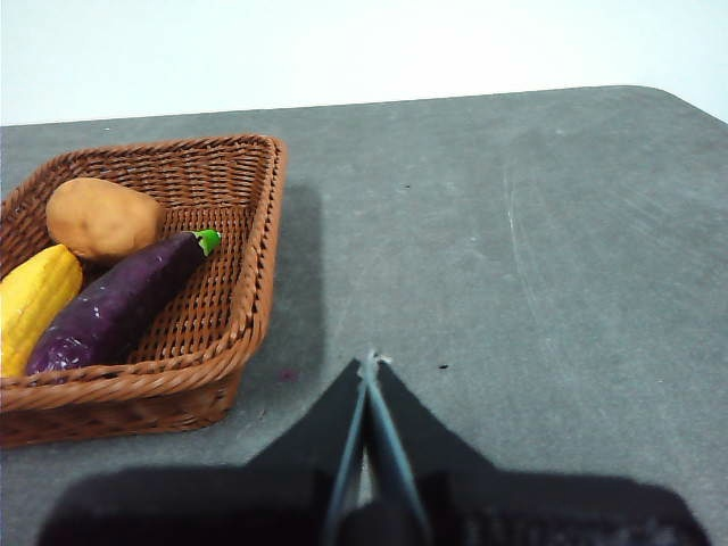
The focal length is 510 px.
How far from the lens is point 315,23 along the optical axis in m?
0.655

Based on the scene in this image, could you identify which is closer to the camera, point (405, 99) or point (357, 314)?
point (357, 314)

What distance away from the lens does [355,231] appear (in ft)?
1.414

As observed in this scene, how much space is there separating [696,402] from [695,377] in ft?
0.063

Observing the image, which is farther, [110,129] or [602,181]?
[110,129]

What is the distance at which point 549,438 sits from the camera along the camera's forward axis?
25.1 centimetres

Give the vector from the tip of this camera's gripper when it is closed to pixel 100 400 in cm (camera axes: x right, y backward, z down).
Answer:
(-11.2, -7.8, 2.7)

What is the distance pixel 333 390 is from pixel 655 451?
0.676 ft

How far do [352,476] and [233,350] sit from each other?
0.457 ft

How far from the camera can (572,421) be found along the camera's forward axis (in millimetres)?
259

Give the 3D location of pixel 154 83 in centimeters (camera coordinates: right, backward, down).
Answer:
(-29.1, -68.6, -25.0)

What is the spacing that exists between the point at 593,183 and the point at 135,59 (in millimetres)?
578

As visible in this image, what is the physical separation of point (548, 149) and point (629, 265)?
0.225 meters

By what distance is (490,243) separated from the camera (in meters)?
0.403

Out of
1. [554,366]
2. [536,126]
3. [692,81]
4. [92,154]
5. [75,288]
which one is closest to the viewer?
[554,366]

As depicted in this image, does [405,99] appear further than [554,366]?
Yes

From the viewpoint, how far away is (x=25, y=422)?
0.767 feet

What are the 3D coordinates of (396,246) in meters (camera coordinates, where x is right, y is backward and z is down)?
(0.019, -0.407, -0.020)

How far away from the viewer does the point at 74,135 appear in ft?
2.174

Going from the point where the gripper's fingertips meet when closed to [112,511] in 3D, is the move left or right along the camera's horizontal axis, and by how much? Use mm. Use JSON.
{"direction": "left", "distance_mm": 26}

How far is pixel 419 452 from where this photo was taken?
0.083 m

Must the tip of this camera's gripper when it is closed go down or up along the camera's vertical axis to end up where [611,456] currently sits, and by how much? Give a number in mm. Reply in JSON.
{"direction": "down", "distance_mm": 61}

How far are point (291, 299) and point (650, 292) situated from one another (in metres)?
0.241

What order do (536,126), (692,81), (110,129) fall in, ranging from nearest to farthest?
1. (536,126)
2. (110,129)
3. (692,81)

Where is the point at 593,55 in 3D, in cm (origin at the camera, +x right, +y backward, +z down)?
(29.9, -70.0, -29.4)

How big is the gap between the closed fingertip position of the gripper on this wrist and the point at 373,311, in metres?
0.206

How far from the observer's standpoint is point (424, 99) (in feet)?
2.404
